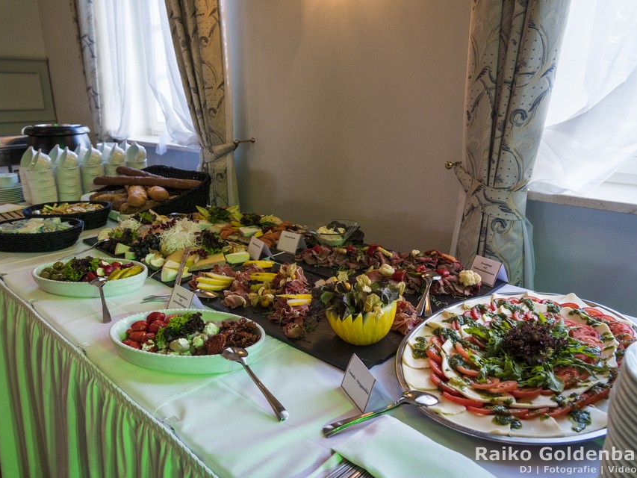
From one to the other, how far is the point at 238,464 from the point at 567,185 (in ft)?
4.05

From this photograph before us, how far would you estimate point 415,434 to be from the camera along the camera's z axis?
66 cm

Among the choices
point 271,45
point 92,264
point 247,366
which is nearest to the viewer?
point 247,366

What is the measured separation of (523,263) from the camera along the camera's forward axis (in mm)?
1450

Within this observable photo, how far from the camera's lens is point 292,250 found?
1488mm

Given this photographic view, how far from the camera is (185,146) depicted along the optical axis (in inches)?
110

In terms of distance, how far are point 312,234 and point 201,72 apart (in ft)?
4.07

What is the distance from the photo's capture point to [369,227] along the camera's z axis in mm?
1933

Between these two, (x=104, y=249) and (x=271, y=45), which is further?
(x=271, y=45)

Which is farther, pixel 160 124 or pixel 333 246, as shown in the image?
pixel 160 124

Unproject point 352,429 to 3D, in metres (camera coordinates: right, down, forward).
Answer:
(0.05, 0.29, 0.70)

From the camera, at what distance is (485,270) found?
1242 millimetres

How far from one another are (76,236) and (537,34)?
1.60 m

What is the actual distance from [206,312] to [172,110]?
2.17 metres

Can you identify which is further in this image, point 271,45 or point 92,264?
point 271,45

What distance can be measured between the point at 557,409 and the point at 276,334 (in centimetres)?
55

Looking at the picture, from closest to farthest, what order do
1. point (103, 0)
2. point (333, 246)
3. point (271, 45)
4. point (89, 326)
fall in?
point (89, 326)
point (333, 246)
point (271, 45)
point (103, 0)

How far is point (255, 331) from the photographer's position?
931 millimetres

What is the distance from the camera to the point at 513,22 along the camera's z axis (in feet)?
4.10

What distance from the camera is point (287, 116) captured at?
213 cm

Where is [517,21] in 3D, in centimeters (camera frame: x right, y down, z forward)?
(54, -59, 125)

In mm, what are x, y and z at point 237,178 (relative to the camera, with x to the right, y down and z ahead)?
(-445, -328, 2477)

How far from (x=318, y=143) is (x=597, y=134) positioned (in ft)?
3.56
